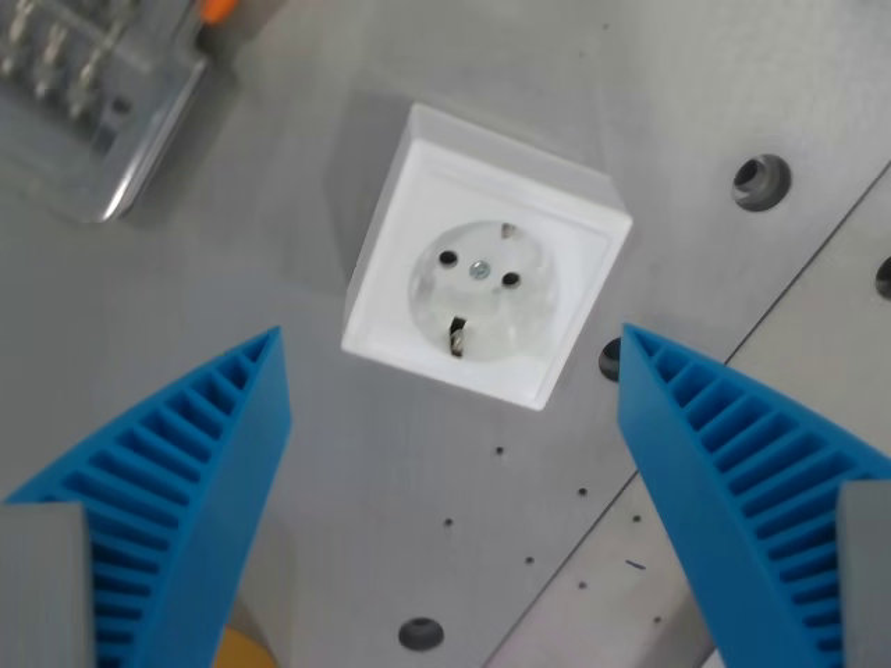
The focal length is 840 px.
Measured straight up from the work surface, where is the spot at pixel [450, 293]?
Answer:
approximately 3.4 cm
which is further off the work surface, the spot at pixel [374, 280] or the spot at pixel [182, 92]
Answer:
the spot at pixel [374, 280]
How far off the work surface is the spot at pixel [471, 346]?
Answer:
approximately 4.4 cm
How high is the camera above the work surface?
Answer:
approximately 25.6 cm
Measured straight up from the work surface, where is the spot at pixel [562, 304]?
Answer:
approximately 5.1 cm
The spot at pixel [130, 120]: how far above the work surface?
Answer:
approximately 1.5 cm
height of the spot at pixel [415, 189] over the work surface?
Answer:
approximately 4.9 cm
